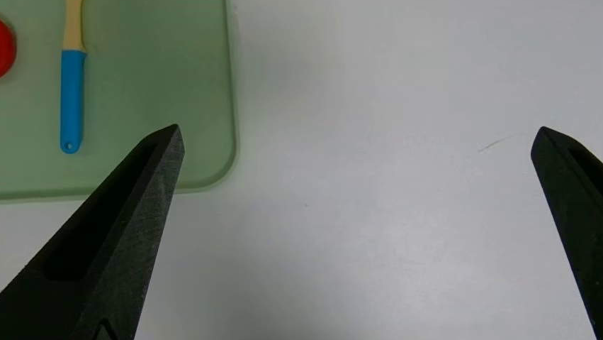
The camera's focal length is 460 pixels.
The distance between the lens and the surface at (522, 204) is 14 in.
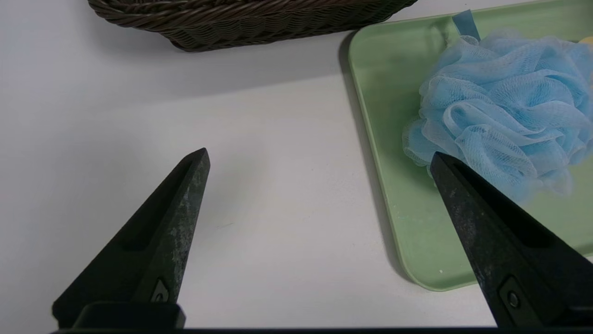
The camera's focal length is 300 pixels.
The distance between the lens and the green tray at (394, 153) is 12 in.
